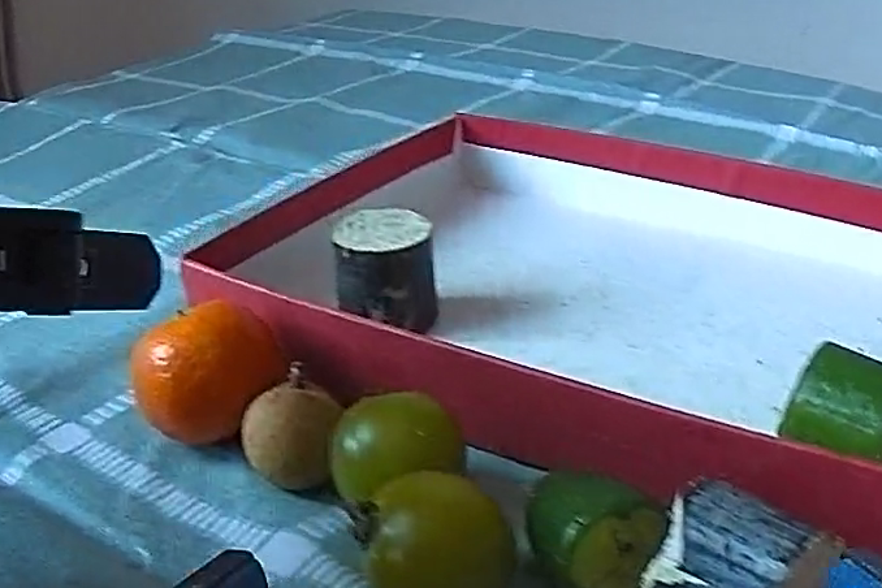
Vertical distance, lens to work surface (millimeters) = 157
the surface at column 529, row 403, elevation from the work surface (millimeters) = 23
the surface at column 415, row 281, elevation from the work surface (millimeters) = 22
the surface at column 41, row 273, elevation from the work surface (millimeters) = 87
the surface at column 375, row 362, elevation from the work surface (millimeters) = 22
